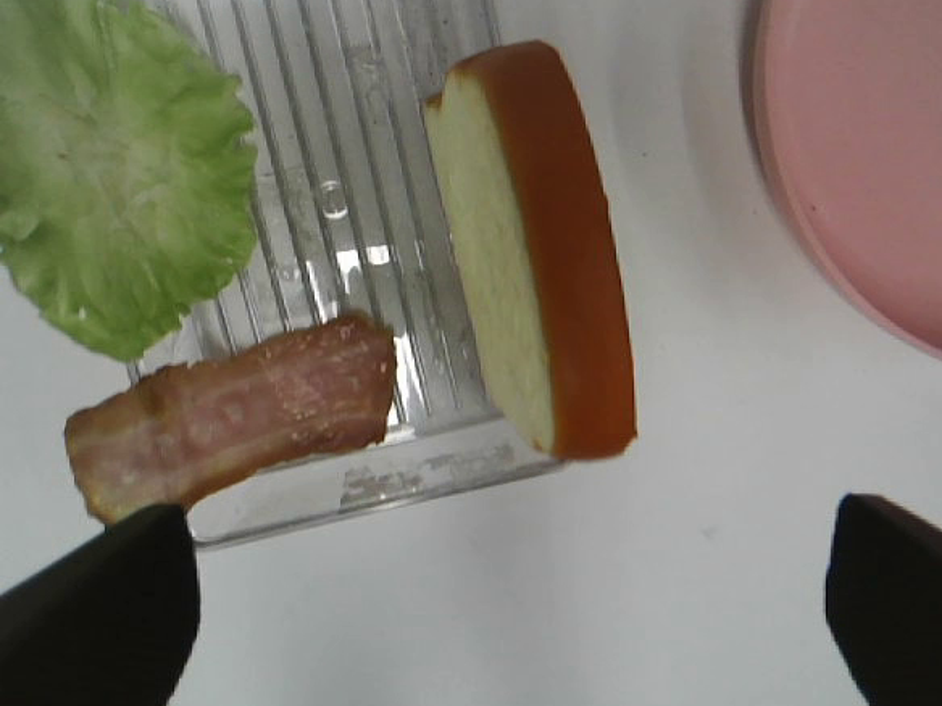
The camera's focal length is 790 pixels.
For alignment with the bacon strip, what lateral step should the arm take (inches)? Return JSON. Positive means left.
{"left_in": 4.1}
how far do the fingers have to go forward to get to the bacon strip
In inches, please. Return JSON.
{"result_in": 5.6}
